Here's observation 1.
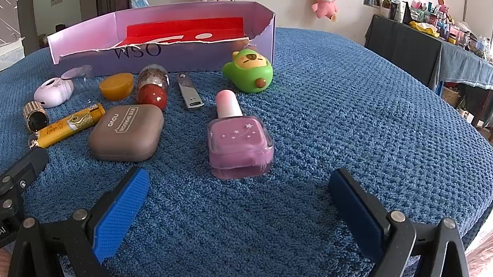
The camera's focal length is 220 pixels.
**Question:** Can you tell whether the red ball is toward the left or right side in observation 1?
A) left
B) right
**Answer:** A

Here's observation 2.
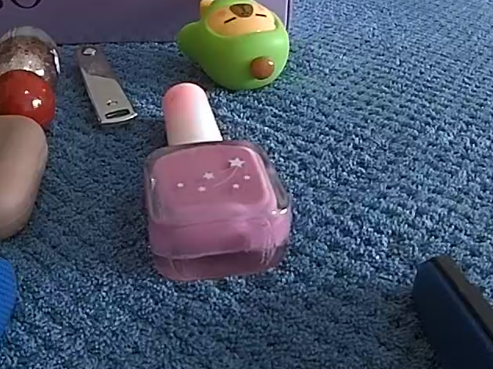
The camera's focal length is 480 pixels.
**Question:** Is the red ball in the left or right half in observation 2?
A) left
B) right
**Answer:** A

